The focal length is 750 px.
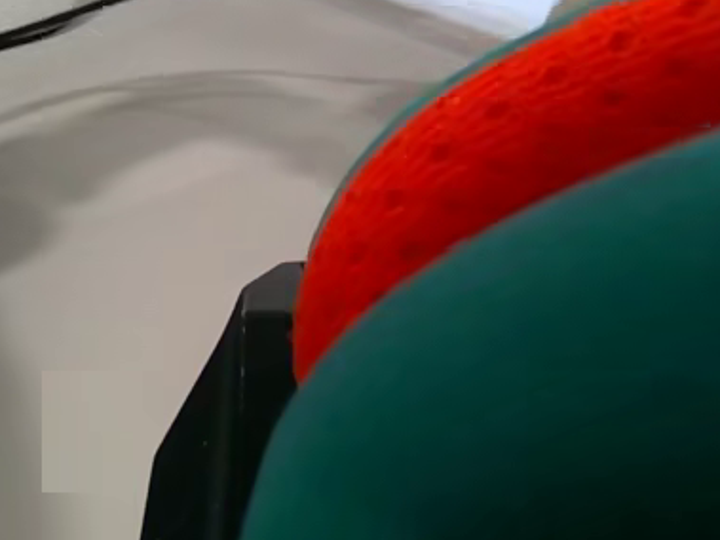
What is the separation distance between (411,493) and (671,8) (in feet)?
0.14

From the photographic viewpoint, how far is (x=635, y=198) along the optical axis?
5.4cm

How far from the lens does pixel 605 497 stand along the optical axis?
5.6cm

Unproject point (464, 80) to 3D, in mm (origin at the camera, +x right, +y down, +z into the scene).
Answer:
(9, -16, 66)

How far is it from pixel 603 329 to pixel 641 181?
11mm

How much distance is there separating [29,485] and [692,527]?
22.9 cm

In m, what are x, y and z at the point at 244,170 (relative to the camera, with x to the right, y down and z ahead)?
(-0.056, -0.049, 0.365)

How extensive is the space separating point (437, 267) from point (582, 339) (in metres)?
0.01

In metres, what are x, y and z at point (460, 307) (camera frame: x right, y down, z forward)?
(0.007, 0.003, 0.057)

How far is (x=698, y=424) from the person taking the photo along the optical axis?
5.3cm

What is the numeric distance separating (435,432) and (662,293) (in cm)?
1.8

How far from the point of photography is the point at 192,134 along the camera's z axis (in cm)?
38.7

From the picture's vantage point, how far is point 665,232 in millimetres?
52

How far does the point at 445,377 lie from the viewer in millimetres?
57

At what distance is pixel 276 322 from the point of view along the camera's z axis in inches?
3.12

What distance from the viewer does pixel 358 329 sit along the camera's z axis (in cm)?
6.4

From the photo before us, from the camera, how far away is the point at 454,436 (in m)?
0.06

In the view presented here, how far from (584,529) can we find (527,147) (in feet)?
0.10
